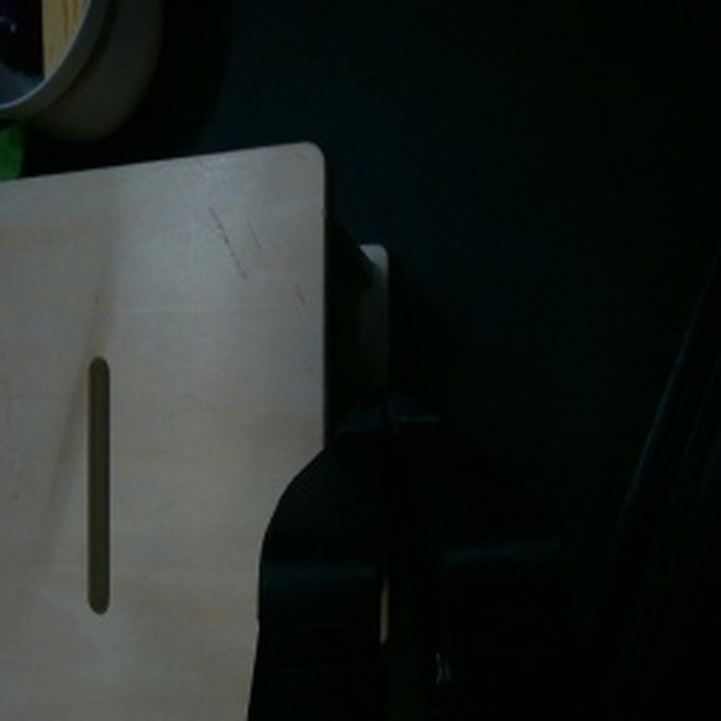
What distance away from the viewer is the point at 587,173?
184 millimetres

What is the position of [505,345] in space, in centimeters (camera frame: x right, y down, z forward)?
(6.3, -0.5, 19.1)

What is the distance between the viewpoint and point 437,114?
0.664ft

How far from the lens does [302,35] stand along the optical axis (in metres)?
0.222

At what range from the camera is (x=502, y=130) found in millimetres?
194

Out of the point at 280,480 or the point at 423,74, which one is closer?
the point at 280,480

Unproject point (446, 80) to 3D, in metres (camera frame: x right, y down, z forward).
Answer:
(0.040, -0.097, 0.202)

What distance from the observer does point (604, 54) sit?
18.4cm

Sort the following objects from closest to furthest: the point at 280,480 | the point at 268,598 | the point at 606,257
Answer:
the point at 268,598, the point at 280,480, the point at 606,257

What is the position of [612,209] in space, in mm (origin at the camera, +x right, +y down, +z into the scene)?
(104, -47, 181)

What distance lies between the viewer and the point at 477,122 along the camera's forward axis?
198 millimetres

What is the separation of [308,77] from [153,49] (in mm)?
87

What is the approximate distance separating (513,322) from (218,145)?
165 millimetres

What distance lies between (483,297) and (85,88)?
20.7 centimetres

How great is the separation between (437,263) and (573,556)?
109 mm

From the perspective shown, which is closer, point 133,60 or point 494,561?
point 494,561

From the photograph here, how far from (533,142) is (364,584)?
17.2 centimetres

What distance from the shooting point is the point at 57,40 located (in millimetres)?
220

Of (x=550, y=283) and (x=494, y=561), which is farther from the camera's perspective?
(x=550, y=283)

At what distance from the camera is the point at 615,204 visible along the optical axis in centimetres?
18.1

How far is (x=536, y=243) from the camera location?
0.189 m

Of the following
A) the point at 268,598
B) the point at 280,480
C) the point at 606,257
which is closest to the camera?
the point at 268,598
